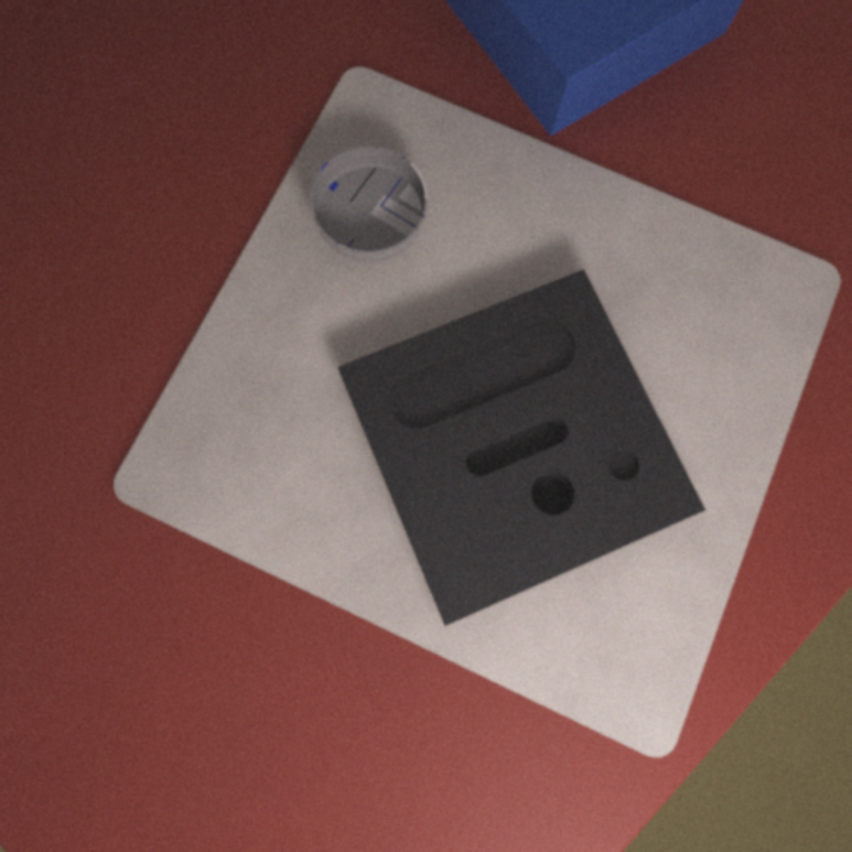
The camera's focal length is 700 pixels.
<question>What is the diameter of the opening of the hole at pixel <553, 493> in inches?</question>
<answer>1</answer>
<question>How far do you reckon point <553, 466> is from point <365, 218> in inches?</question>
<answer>7</answer>
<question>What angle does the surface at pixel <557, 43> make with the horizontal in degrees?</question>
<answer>0</answer>
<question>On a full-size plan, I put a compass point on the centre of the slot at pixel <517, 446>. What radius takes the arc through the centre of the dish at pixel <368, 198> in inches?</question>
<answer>7</answer>
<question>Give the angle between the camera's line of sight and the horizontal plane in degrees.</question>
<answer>78</answer>
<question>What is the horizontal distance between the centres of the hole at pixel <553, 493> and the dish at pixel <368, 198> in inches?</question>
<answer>8</answer>
